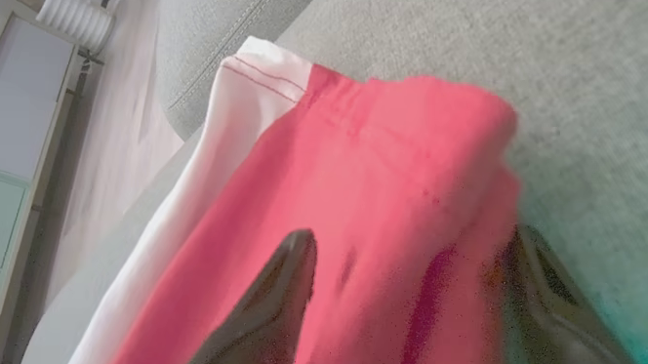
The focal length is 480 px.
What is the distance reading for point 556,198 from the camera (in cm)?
9.1

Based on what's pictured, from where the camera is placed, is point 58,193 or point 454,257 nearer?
point 454,257

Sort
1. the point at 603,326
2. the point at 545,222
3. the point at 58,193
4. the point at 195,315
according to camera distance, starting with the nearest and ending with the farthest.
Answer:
the point at 603,326
the point at 545,222
the point at 195,315
the point at 58,193

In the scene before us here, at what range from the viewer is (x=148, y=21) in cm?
250.0

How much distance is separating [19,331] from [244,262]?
2.599 metres

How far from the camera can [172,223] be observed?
17.0 centimetres

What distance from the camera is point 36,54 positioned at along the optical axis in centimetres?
275.5

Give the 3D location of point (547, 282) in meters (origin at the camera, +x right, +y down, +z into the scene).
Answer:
(0.040, 0.018, 0.080)

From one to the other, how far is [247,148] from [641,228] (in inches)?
5.25

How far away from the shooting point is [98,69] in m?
3.129

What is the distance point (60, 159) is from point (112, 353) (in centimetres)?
297.8

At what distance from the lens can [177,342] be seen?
0.496 ft

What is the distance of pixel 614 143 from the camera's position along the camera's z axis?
85 mm

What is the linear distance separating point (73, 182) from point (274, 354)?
8.991 feet

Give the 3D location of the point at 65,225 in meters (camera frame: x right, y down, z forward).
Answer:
(-1.137, 0.201, 2.341)

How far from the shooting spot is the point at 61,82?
276.4 cm

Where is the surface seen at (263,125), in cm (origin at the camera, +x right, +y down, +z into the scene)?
(-2.1, -2.0, 18.1)

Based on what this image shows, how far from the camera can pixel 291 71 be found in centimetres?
17.8

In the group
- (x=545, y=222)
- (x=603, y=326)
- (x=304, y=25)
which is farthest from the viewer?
(x=304, y=25)

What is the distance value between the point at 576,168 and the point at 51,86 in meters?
3.011

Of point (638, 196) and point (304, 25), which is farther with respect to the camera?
point (304, 25)

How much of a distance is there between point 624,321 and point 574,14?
0.070 m

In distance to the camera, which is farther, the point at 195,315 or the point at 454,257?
the point at 195,315
